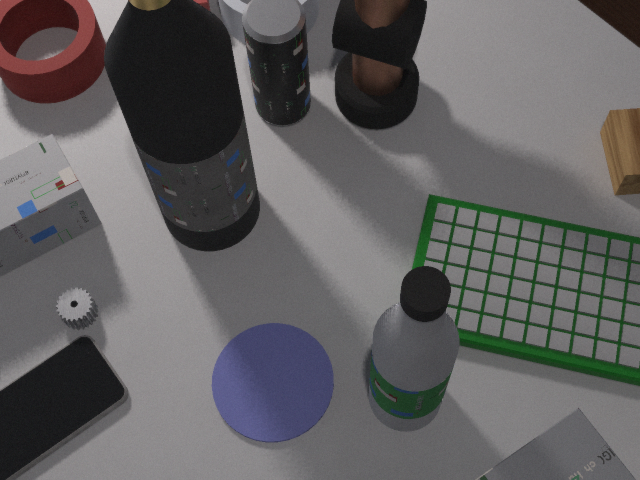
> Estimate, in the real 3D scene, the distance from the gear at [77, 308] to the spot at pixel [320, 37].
Estimated: 35.8 cm.
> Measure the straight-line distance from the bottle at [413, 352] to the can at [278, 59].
Just about 30.2 cm.
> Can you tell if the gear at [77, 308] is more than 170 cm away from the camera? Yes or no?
No.
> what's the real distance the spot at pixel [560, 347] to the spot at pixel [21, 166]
Just about 47.6 cm.
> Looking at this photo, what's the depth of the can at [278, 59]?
Its depth is about 79.7 cm.
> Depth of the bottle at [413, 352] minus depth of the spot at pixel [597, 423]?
Estimated -14.5 cm.
